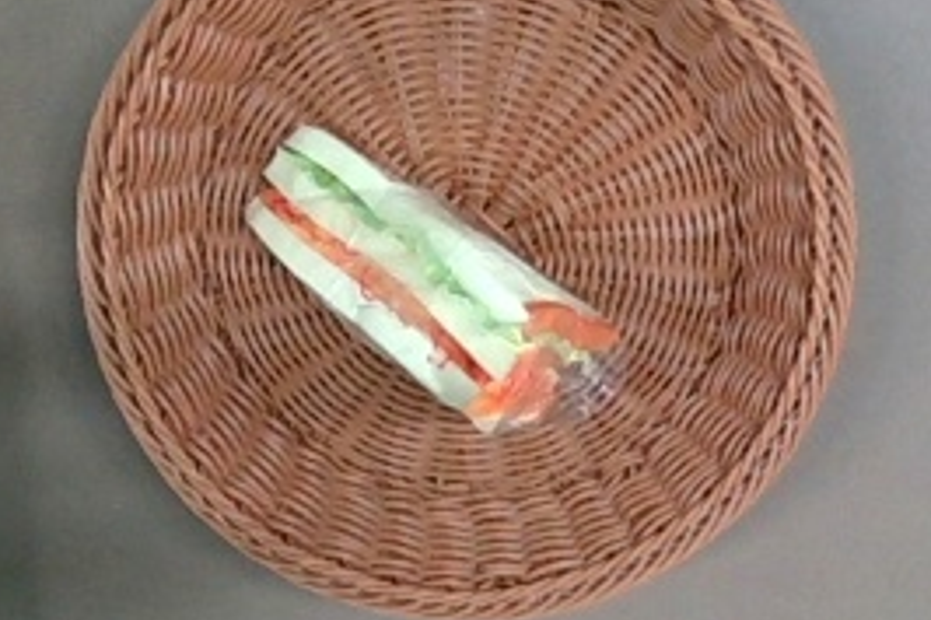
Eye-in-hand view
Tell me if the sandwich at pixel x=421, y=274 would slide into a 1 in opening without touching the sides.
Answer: No
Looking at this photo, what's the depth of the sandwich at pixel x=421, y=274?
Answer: ~470 mm
